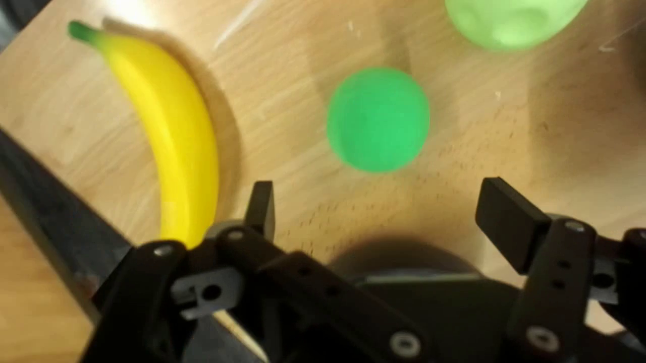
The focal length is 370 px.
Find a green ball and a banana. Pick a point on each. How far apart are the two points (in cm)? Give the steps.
Green ball: pixel (380, 110), depth ≈ 21.3 cm
Banana: pixel (162, 91), depth ≈ 21.4 cm
Difference across the image ≈ 12.6 cm
Depth difference = 21.4 - 21.3 = 0.1 cm
Distance = √(difference across the image² + depth difference²) = √(12.6² + 0.1²) = 12.6 cm
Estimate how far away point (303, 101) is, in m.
0.241
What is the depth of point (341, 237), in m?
0.291
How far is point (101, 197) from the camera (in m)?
0.283
